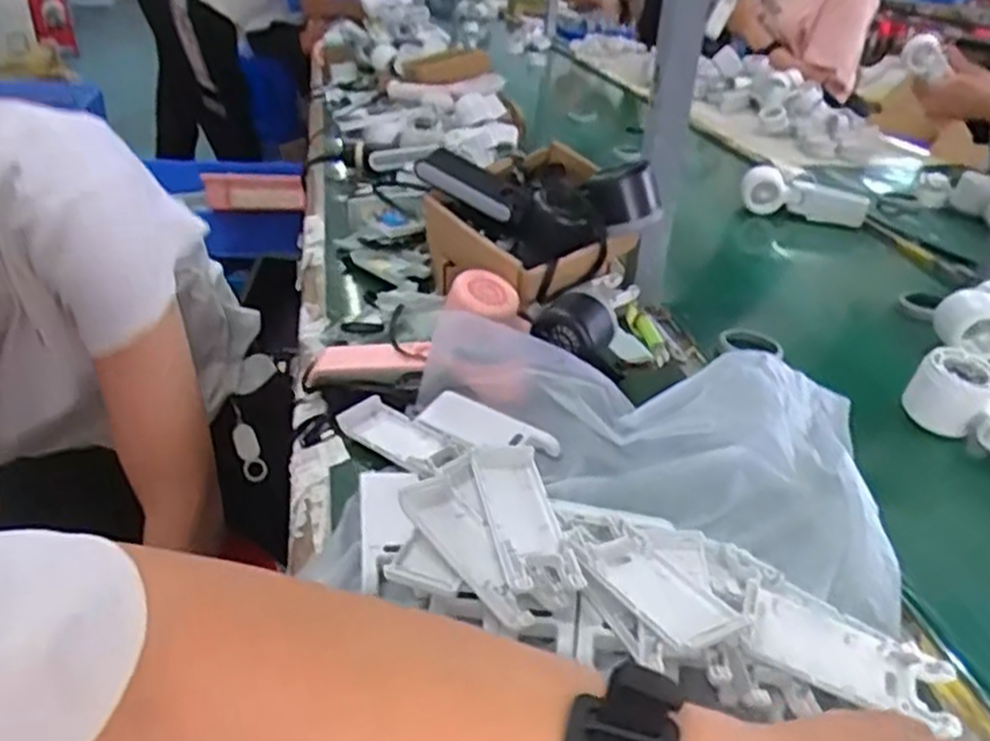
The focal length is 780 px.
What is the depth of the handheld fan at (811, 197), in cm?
107.4
